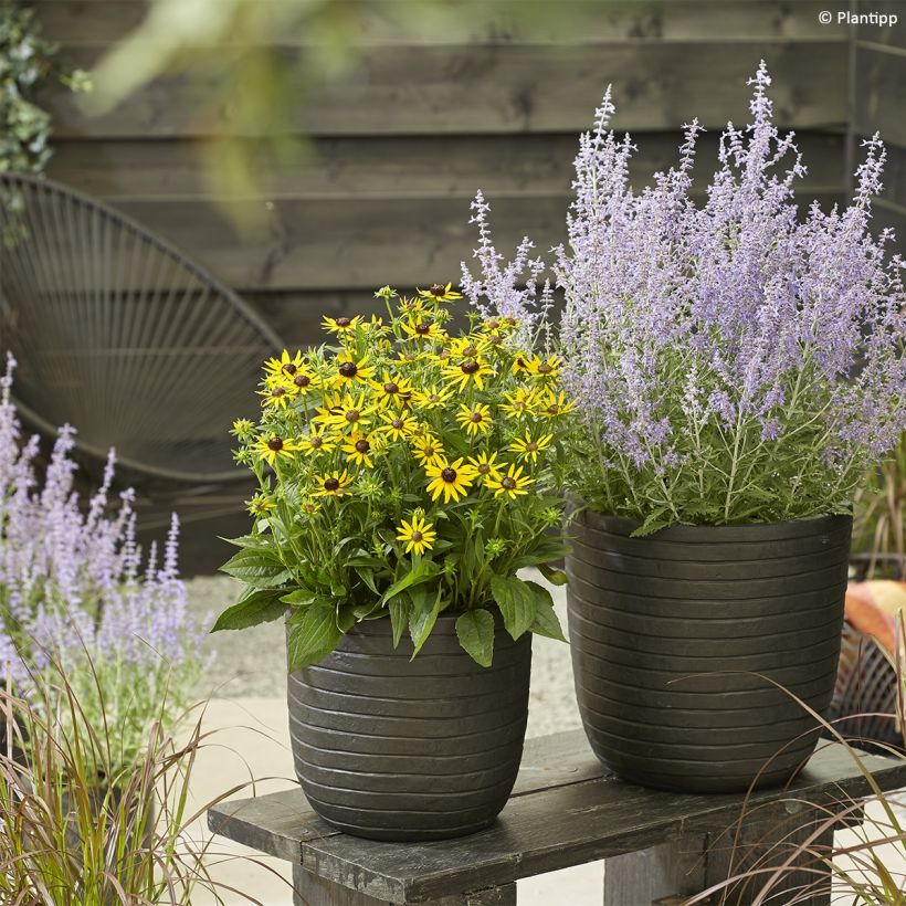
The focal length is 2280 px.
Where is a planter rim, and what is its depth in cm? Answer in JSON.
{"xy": [713, 530], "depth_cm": 293.4}
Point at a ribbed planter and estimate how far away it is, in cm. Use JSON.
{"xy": [706, 645], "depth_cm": 294.8}
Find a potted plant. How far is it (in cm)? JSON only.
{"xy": [404, 558], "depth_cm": 279.5}
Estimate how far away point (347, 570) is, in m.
2.814
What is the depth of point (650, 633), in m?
2.970
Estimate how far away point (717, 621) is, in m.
2.943
